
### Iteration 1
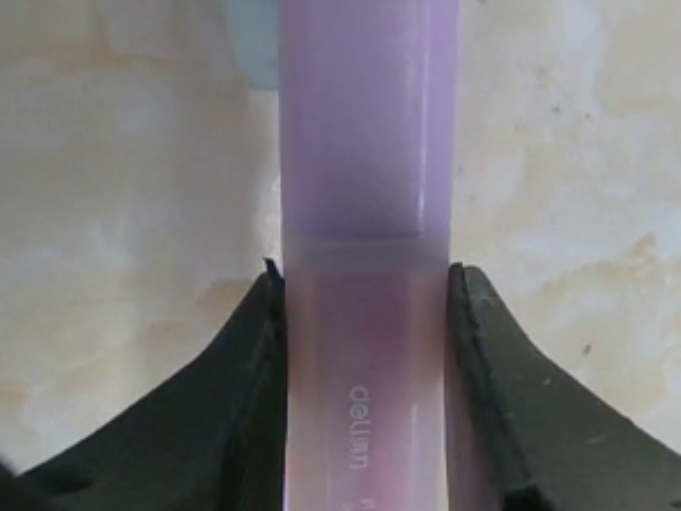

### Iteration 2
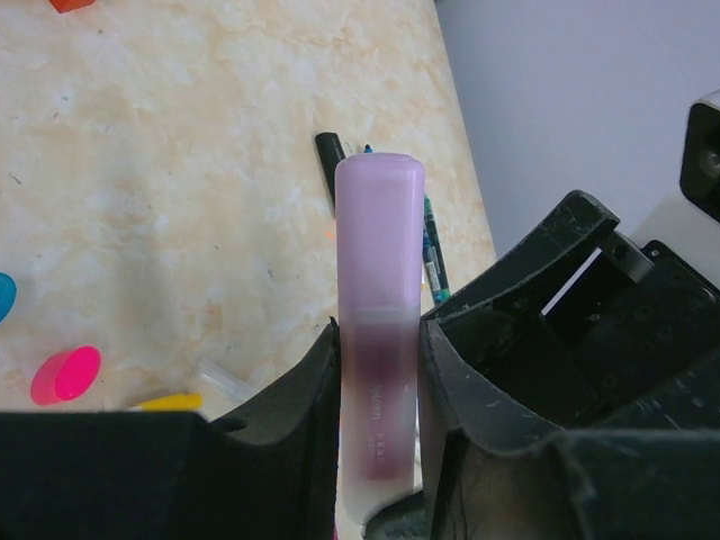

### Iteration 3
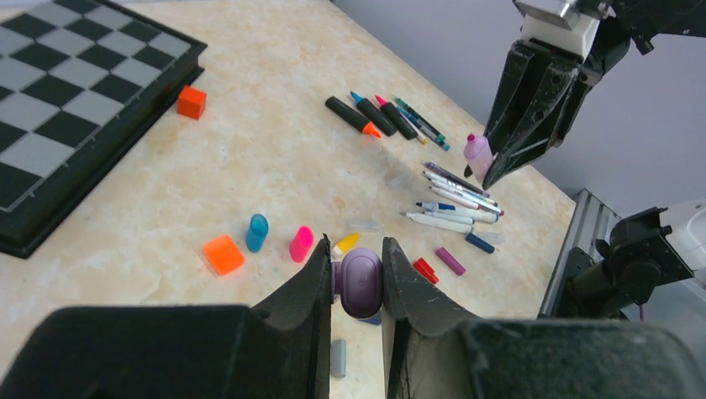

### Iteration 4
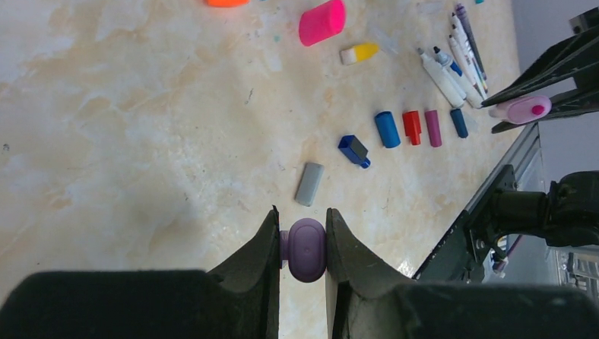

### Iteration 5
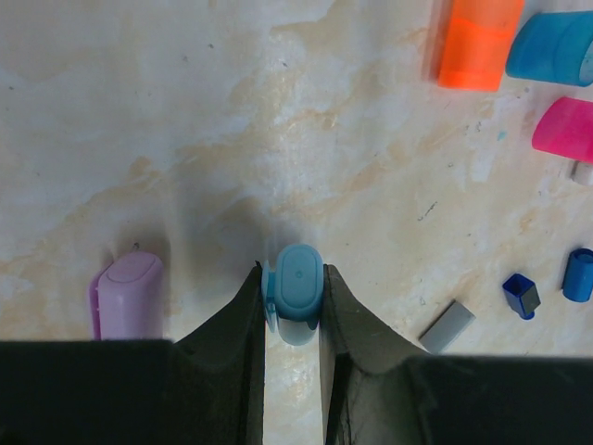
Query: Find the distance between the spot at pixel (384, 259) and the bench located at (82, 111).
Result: about 12.9 centimeters
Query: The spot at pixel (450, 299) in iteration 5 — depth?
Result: about 21.2 centimeters
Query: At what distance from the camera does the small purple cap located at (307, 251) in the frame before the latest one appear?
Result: about 11.9 centimeters
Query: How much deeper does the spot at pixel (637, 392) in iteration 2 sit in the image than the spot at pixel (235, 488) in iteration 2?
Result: about 10.9 centimeters
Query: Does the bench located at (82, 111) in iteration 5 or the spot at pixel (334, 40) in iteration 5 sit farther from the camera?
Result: the spot at pixel (334, 40) in iteration 5
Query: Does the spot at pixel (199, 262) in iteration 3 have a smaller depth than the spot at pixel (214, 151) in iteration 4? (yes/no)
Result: no
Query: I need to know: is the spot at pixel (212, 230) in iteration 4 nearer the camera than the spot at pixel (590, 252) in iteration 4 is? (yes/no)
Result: yes
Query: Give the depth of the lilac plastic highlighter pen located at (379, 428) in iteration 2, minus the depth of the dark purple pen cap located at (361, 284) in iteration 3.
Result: 2.7 centimeters
